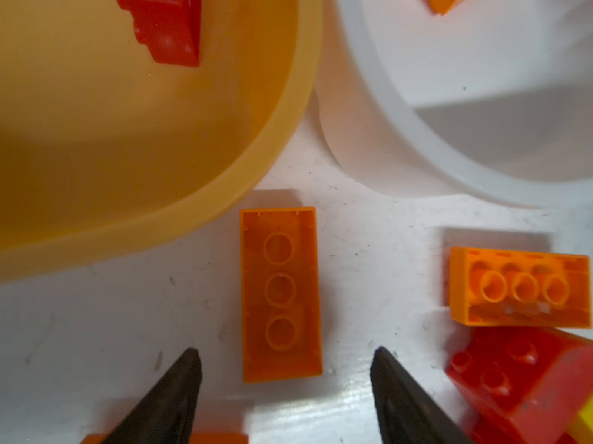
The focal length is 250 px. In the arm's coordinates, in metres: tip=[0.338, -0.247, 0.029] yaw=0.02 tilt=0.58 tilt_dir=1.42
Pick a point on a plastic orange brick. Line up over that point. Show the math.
Plastic orange brick: pixel (282, 352)
Spot straight below the gripper: (280, 352)
Error right in the picture ≈ 0.001 m
Error up in the picture ≈ 0.000 m
Picture right, in the arm's axes = (cos(yaw), sin(yaw)) = (cos(0.02), sin(0.02)) = (1.000, 0.020)
Picture up, in the arm's axes = (-sin(yaw), cos(yaw)) = (-0.020, 1.000)
Move = error right × picture right + error up × picture up = 0.001 × (1.000, 0.020) + 0.000 × (-0.020, 1.000) = (0.001, 0.000) m
Target = tip + move = (0.338, -0.247) + (0.001, 0.000) = (0.339, -0.247) m
Distance to move = √(0.001² + 0.000²) = 0.001 m
Already lined up (within 0.02 m)? 0.001 < 0.02, so yes
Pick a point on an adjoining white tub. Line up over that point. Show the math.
Adjoining white tub: pixel (487, 100)
Spot straight below the gripper: (280, 352)
Error right in the picture ≈ 0.108 m
Error up in the picture ≈ 0.110 m
Picture right, in the arm's axes = (cos(yaw), sin(yaw)) = (cos(0.02), sin(0.02)) = (1.000, 0.020)
Picture up, in the arm's axes = (-sin(yaw), cos(yaw)) = (-0.020, 1.000)
Move = error right × picture right + error up × picture up = 0.108 × (1.000, 0.020) + 0.110 × (-0.020, 1.000) = (0.106, 0.112) m
Target = tip + move = (0.338, -0.247) + (0.106, 0.112) = (0.444, -0.135) m
Distance to move = √(0.106² + 0.112²) = 0.154 m
Already lined up (within 0.02 m)? 0.154 ≥ 0.02, so no
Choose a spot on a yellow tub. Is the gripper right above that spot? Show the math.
Yellow tub: pixel (94, 148)
Spot straight below the gripper: (280, 352)
Error right in the picture ≈ -0.080 m
Error up in the picture ≈ 0.080 m
Picture right, in the arm's axes = (cos(yaw), sin(yaw)) = (cos(0.02), sin(0.02)) = (1.000, 0.020)
Picture up, in the arm's axes = (-sin(yaw), cos(yaw)) = (-0.020, 1.000)
Move = error right × picture right + error up × picture up = -0.080 × (1.000, 0.020) + 0.080 × (-0.020, 1.000) = (-0.082, 0.078) m
Target = tip + move = (0.338, -0.247) + (-0.082, 0.078) = (0.256, -0.169) m
Distance to move = √((-0.082)² + 0.078²) = 0.113 m
Lined up (within 0.02 m)? 0.113 ≥ 0.02, so no
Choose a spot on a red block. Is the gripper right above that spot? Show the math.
Red block: pixel (165, 20)
Spot straight below the gripper: (280, 352)
Error right in the picture ≈ -0.045 m
Error up in the picture ≈ 0.118 m
Picture right, in the arm's axes = (cos(yaw), sin(yaw)) = (cos(0.02), sin(0.02)) = (1.000, 0.020)
Picture up, in the arm's axes = (-sin(yaw), cos(yaw)) = (-0.020, 1.000)
Move = error right × picture right + error up × picture up = -0.045 × (1.000, 0.020) + 0.118 × (-0.020, 1.000) = (-0.047, 0.117) m
Target = tip + move = (0.338, -0.247) + (-0.047, 0.117) = (0.291, -0.130) m
Distance to move = √((-0.047)² + 0.117²) = 0.126 m
Lined up (within 0.02 m)? 0.126 ≥ 0.02, so no
